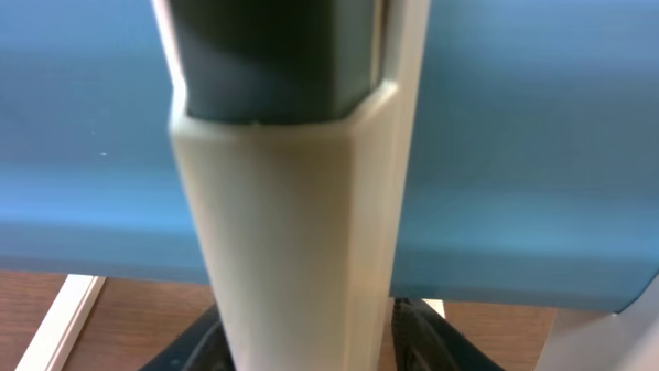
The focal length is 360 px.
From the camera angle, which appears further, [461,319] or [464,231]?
[461,319]

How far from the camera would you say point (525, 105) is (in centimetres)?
6.2

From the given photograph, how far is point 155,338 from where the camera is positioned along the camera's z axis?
286 mm

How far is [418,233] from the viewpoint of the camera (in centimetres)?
7.6

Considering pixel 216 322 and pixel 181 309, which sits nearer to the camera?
pixel 216 322

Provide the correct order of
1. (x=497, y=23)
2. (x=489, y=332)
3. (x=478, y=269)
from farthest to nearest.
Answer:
(x=489, y=332), (x=478, y=269), (x=497, y=23)

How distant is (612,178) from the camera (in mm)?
68

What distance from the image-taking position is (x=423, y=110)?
64 millimetres

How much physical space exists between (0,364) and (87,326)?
0.061m

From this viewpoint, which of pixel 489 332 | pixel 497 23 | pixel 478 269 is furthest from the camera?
pixel 489 332

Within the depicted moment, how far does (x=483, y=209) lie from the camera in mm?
72

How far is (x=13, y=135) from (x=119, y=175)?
0.85 inches

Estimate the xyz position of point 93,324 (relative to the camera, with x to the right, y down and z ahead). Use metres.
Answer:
(-0.196, 0.115, 0.292)

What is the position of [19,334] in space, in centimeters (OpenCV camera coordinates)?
(-25.3, 12.1, 28.5)

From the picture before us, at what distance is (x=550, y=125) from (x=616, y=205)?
0.023 meters

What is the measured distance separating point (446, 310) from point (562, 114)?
27.4 cm

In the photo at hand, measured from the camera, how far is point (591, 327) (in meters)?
0.088

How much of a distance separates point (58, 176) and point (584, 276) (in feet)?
0.371

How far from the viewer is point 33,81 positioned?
0.064m

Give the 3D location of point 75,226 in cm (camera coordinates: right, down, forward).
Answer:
(-5.8, 0.9, 8.0)

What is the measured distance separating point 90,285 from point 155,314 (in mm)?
60

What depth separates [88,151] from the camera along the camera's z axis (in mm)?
71
